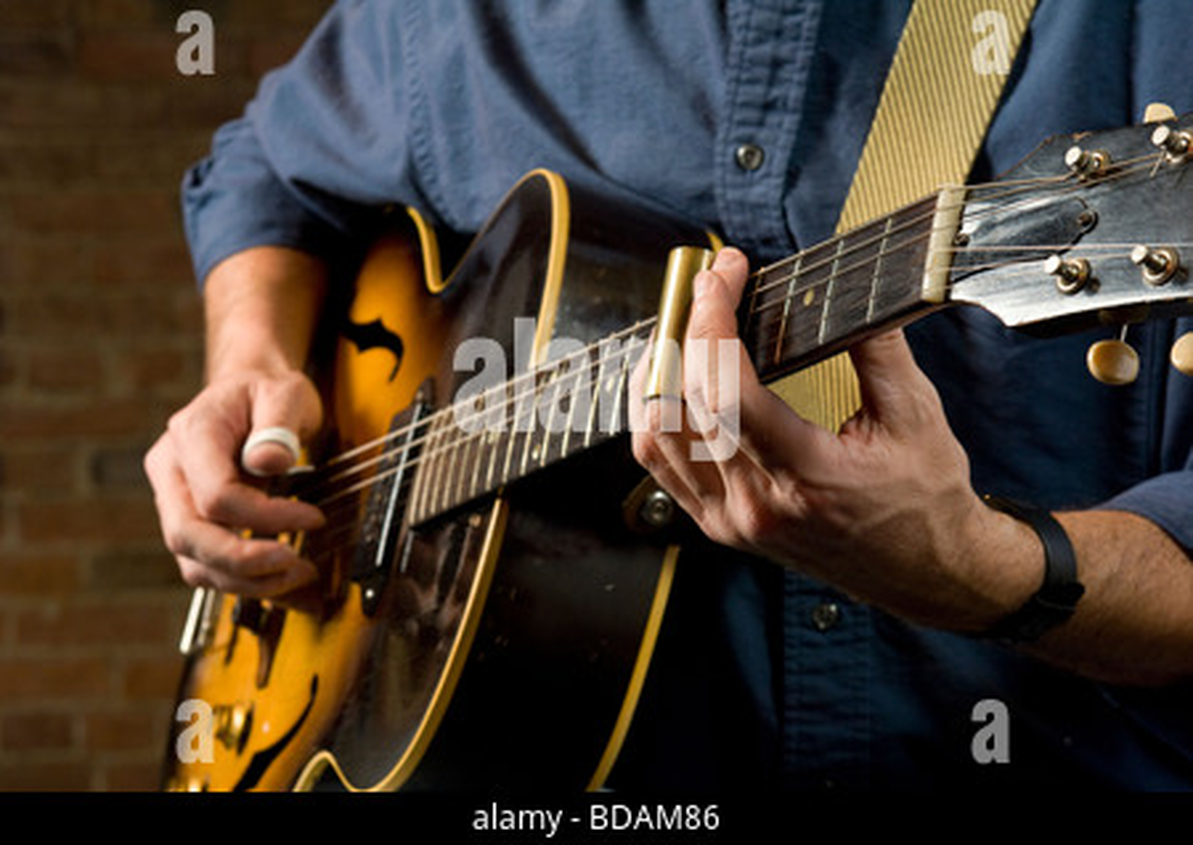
The distance from the camera to the wristwatch is 146 centimeters.
